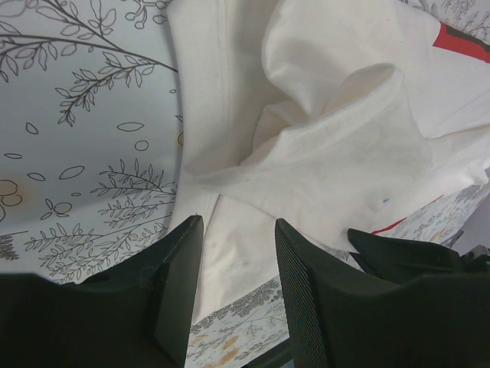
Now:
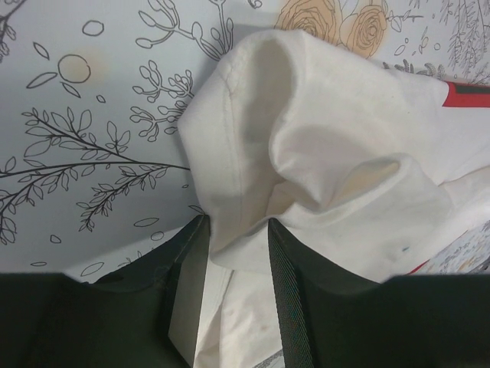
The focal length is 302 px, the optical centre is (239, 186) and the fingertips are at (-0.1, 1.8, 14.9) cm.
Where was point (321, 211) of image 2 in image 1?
[310, 124]
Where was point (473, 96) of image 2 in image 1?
[462, 42]
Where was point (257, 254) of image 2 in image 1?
[243, 186]
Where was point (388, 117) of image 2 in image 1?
[381, 46]
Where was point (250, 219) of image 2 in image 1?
[237, 146]
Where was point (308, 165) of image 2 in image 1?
[299, 76]
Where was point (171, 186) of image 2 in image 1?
[158, 88]
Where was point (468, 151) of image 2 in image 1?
[451, 105]
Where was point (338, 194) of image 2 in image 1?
[329, 107]
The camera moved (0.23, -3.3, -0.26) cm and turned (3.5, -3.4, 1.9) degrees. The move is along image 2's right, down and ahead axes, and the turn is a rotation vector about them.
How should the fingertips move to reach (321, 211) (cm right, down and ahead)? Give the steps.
In image 1: (310, 124)
Lens distortion: small
Corrected for the turn = (310, 124) rotated by (-3.5, 3.4, -1.9) degrees = (326, 140)
Shift in y = 140 - 211 = -71 px
Pixels from centre = 140 - 186 = -46 px
Depth = (focal length * move down - pixels from centre * move ahead) / shift = (302 * (-3.3) - (-46) * (-0.26)) / (-71) = (-996.6 - 11.96) / (-71) = -1008.56 / (-71) = 14.2 cm
Right of the camera = (x - centre x) * depth / focal length = (321 - 239) * 14.2 / 302 = 3.9 cm
Down from the camera = (y - centre y) * depth / focal length = (211 - 186) * 14.2 / 302 = 1.2 cm
Offset = (right, down, depth) - fingertips = (3.9, 1.2, 14.2) - (-0.1, 1.8, 14.9) = (4.0, -0.6, -0.7) cm
Between the fingers? maybe
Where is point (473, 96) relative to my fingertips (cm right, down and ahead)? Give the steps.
In image 1: (462, 42)
Lens distortion: small
Corrected for the turn = (462, 42) rotated by (-3.5, 3.4, -1.9) degrees = (479, 50)
Shift in y = 50 - 96 = -46 px
Pixels from centre = 50 - 186 = -136 px
Depth = (focal length * move down - pixels from centre * move ahead) / shift = (302 * (-3.3) - (-136) * (-0.26)) / (-46) = (-996.6 - 35.36) / (-46) = -1031.96 / (-46) = 22.4 cm
Right of the camera: about 17.7 cm
Down from the camera: about -6.8 cm
Offset = (right, down, depth) - fingertips = (17.7, -6.8, 22.4) - (-0.1, 1.8, 14.9) = (17.8, -8.6, 7.5) cm
Between the fingers? no
